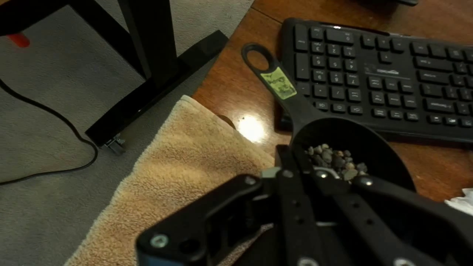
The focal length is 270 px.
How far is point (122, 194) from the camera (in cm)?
24.3
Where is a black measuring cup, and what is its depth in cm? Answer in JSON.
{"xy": [319, 128], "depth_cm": 18.2}
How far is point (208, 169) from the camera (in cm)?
26.2
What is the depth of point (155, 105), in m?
1.049
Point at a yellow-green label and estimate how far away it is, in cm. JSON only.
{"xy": [276, 79], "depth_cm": 18.4}
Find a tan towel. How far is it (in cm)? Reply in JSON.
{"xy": [197, 153], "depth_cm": 26.0}
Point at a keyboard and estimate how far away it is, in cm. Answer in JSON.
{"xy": [386, 79], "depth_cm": 30.1}
